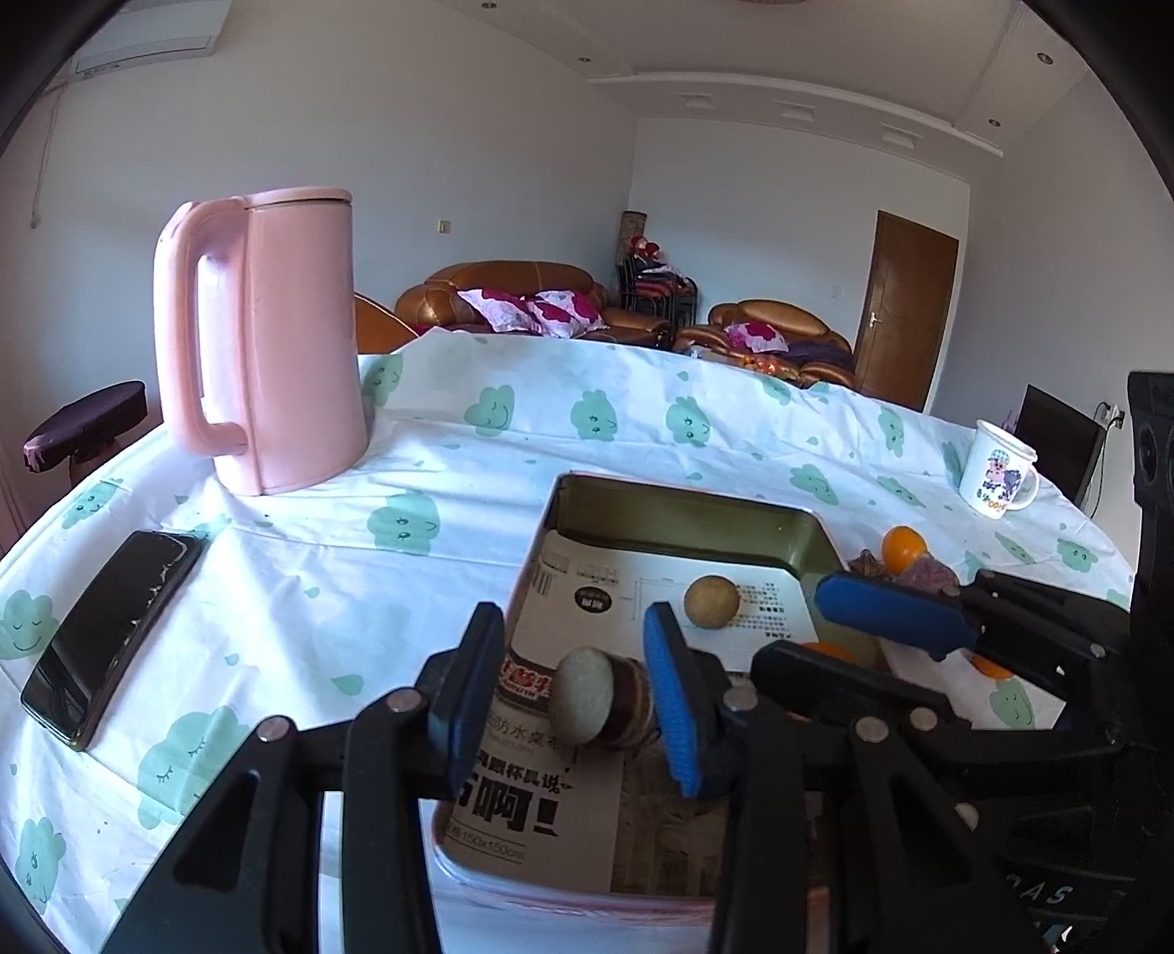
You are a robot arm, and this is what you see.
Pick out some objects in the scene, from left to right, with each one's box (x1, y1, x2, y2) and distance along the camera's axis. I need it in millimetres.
1. pink electric kettle: [154, 188, 368, 495]; 219 mm
2. brown leather sofa: [394, 261, 669, 347]; 2286 mm
3. pink and white pillow: [457, 289, 543, 335]; 2311 mm
4. pink and white pillow: [527, 291, 605, 338]; 2791 mm
5. brown leather sofa: [673, 299, 859, 390]; 3365 mm
6. brown ball: [683, 575, 740, 629]; 200 mm
7. pink and white pillow: [725, 321, 789, 354]; 3218 mm
8. brown wooden door: [855, 211, 959, 411]; 2883 mm
9. orange fruit: [881, 525, 927, 575]; 250 mm

